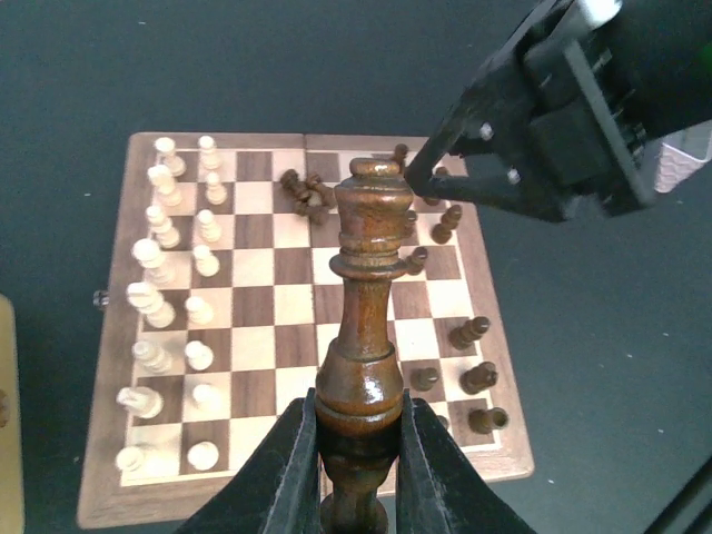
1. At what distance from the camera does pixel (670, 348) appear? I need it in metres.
I'd estimate 0.377 m.
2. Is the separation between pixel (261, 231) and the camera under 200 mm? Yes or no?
No
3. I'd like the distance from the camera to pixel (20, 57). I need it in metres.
Roughly 0.406 m from the viewpoint.
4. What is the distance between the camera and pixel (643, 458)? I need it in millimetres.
Depth: 334 mm.
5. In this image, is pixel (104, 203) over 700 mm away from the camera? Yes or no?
No
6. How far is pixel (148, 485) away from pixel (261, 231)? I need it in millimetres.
Roughly 184 mm in a straight line.
